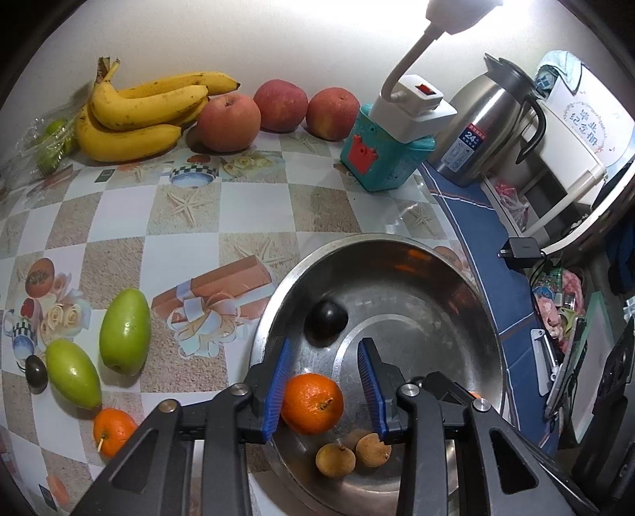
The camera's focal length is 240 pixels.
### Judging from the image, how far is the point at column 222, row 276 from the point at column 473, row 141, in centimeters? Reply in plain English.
The direct distance between the point at column 222, row 276 and the point at column 473, row 141 works out to 41.4 cm.

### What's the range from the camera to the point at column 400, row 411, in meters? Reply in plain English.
From where the picture was taken, the point at column 400, row 411 is about 0.071 m away.

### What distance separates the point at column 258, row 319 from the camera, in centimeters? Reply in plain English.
Along the camera's viewing axis, the point at column 258, row 319 is 16.8 cm out.

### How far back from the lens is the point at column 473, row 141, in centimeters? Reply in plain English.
The point at column 473, row 141 sits 29.7 cm from the camera.

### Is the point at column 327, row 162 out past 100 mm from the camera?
yep

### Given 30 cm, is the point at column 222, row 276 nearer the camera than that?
yep

